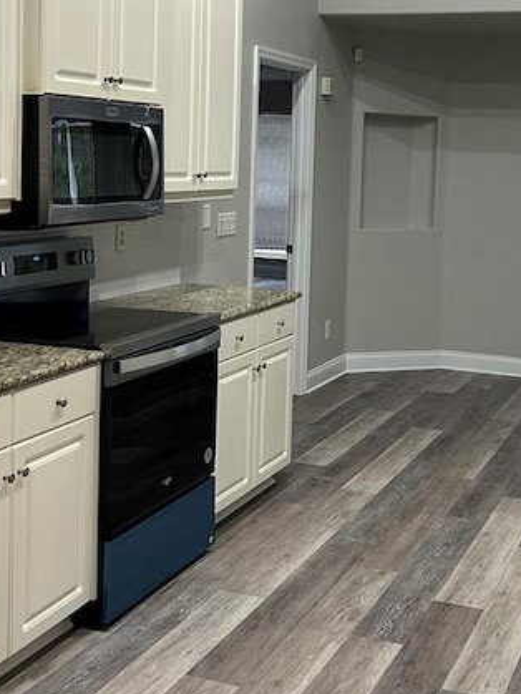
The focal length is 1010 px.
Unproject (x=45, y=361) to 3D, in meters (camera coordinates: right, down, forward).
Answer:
(-0.61, 0.03, 2.97)

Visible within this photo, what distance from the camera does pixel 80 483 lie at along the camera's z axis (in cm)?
313

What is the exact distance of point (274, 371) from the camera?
14.6ft

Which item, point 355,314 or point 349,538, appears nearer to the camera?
point 349,538

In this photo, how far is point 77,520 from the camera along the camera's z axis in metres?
3.13

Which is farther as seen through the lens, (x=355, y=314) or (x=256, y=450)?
(x=355, y=314)

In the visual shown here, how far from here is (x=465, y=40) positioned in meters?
6.86

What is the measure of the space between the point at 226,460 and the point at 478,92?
157 inches

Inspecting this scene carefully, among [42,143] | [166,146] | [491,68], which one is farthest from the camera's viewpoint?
[491,68]

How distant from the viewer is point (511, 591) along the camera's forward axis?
3.63 m

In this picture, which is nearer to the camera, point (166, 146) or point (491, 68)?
point (166, 146)

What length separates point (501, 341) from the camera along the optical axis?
7.17 meters

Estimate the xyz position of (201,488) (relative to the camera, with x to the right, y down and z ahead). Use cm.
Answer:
(-21, 51, 380)

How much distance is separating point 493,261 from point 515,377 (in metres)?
0.84

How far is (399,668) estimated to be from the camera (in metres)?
3.12

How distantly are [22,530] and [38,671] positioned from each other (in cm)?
47

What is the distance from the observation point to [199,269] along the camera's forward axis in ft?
16.2

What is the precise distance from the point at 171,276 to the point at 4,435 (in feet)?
6.66

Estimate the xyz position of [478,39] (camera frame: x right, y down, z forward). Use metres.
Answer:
(1.53, -2.16, 6.81)

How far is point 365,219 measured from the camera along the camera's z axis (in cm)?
705

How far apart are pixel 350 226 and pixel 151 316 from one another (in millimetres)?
3352

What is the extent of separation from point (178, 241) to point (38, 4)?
1.78 m

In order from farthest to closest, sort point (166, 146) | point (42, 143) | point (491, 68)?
point (491, 68) → point (166, 146) → point (42, 143)
